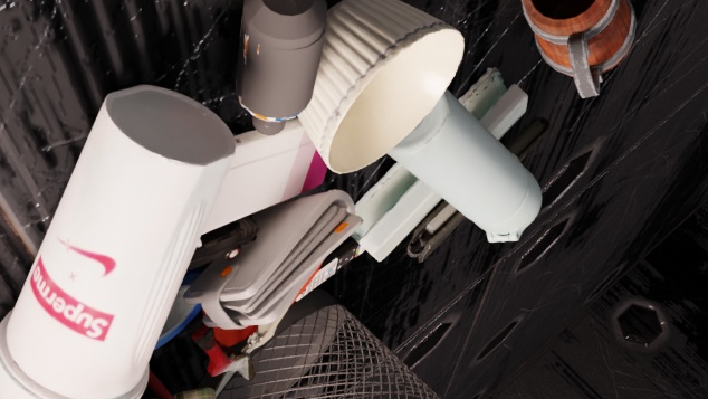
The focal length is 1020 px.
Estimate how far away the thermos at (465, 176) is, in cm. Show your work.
Edges: (419, 123), (533, 220)
Actual size across the view ≈ 12.3 cm
Size in pixels = √((533 - 419)² + (220 - 123)²) = 150 px
Distance from the camera = focal length × actual size / size in pixels = 1020 × 12.3 / 150 = 83.6 cm
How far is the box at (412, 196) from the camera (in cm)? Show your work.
Edges: (521, 89), (361, 251)
Actual size across the view ≈ 20.6 cm
Size in pixels = √((521 - 361)² + (251 - 89)²) = 228 px
Distance from the camera = focal length × actual size / size in pixels = 1020 × 20.6 / 228 = 92.2 cm
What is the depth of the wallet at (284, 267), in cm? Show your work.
Edges: (339, 189), (212, 326)
Actual size across the view ≈ 12.9 cm
Size in pixels = √((339 - 212)² + (326 - 189)²) = 187 px
Distance from the camera = focal length × actual size / size in pixels = 1020 × 12.9 / 187 = 70.4 cm
